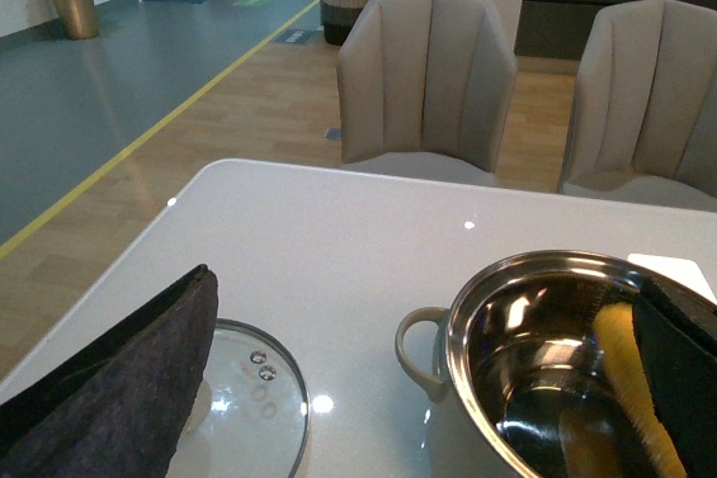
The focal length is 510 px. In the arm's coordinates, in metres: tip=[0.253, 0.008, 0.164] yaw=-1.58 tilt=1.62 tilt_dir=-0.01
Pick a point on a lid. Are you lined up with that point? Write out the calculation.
Lid: at (245, 389)
Where the gripper would land if it went straight down: below the picture
Offset right in the picture ≈ -0.128 m
Offset up in the picture ≈ 0.262 m
Picture right, in the arm's axes = (cos(yaw), sin(yaw)) = (cos(-1.58), sin(-1.58)) = (-0.009, -1.000)
Picture up, in the arm's axes = (-sin(yaw), cos(yaw)) = (1.000, -0.009)
Move = offset right × picture right + offset up × picture up = -0.128 × (-0.009, -1.000) + 0.262 × (1.000, -0.009) = (0.263, 0.126) m
Target = tip + move = (0.253, 0.008) + (0.263, 0.126) = (0.516, 0.134) m
Distance to move = √(0.263² + 0.126²) = 0.292 m
Lined up (within 0.02 m)? 0.292 ≥ 0.02, so no
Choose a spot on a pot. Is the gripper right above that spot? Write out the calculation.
Pot: at (518, 358)
Where the gripper would land if it went straight down: below the picture
Offset right in the picture ≈ 0.122 m
Offset up in the picture ≈ 0.244 m
Picture right, in the arm's axes = (cos(yaw), sin(yaw)) = (cos(-1.58), sin(-1.58)) = (-0.009, -1.000)
Picture up, in the arm's axes = (-sin(yaw), cos(yaw)) = (1.000, -0.009)
Move = offset right × picture right + offset up × picture up = 0.122 × (-0.009, -1.000) + 0.244 × (1.000, -0.009) = (0.243, -0.124) m
Target = tip + move = (0.253, 0.008) + (0.243, -0.124) = (0.496, -0.116) m
Distance to move = √(0.243² + (-0.124)²) = 0.273 m
Lined up (within 0.02 m)? 0.273 ≥ 0.02, so no
